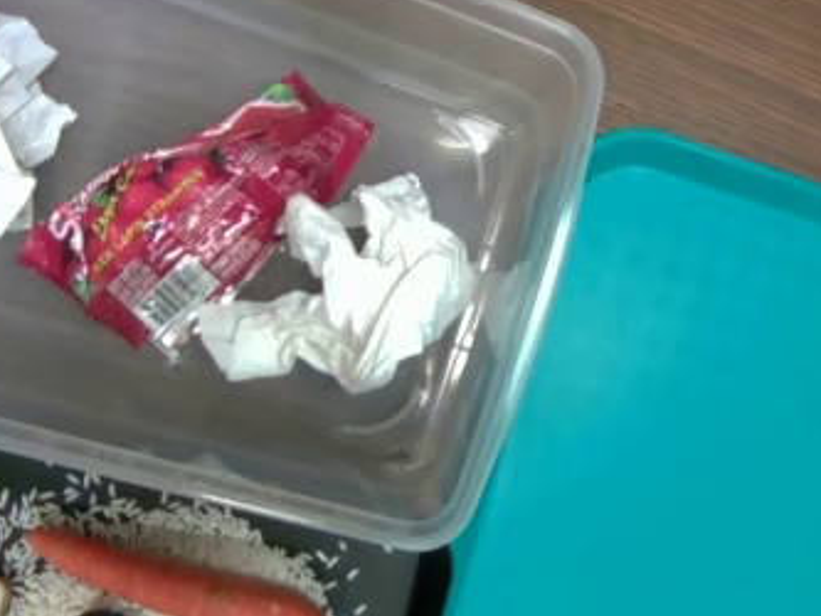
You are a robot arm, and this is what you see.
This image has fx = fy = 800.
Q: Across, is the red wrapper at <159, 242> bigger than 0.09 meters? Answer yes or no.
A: No
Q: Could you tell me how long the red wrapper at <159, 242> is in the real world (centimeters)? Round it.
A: I make the red wrapper at <159, 242> about 12 centimeters.
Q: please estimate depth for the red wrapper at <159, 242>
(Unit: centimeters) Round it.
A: Somewhere near 32 centimeters.
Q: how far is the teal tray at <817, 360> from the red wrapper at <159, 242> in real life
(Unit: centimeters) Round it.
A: Approximately 31 centimeters.
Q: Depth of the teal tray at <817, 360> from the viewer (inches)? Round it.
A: Its depth is about 16 inches.
